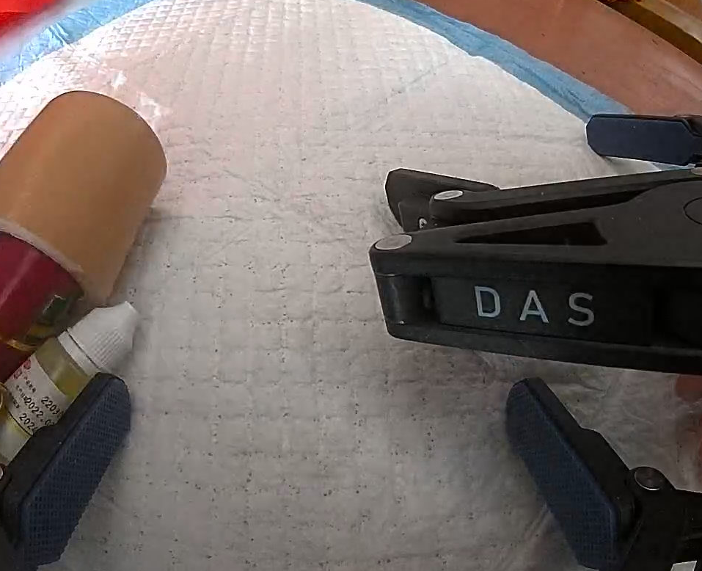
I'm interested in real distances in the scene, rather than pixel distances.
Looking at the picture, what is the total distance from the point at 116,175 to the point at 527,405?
0.120 meters

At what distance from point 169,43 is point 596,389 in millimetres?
245

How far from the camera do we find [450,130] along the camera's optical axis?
0.564 ft

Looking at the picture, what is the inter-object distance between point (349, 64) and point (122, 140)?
12.3 cm

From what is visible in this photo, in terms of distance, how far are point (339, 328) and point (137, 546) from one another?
81 mm

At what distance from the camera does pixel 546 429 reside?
0.299 feet

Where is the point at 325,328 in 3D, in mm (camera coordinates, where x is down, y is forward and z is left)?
(12, 125, 7)

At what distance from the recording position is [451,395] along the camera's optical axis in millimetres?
117

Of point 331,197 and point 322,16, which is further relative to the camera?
point 322,16

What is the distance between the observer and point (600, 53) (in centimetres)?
22.8

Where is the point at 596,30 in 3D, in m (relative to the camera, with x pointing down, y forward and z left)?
(-0.174, 0.246, -0.176)

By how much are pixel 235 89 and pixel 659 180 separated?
0.166 metres

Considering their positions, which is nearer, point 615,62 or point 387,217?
point 387,217

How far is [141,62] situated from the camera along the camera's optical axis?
0.191 meters

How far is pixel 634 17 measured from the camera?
0.290m

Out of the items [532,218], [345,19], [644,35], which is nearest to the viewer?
[532,218]

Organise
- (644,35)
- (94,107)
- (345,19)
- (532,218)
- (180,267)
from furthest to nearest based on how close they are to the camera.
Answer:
1. (644,35)
2. (345,19)
3. (180,267)
4. (94,107)
5. (532,218)

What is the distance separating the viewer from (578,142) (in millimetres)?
177

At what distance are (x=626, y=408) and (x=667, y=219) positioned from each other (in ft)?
0.255

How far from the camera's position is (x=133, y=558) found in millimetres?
88

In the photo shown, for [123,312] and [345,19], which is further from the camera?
[345,19]

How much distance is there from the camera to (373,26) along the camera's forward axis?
214mm

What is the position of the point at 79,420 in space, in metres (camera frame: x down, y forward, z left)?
(0.030, 0.083, 0.059)
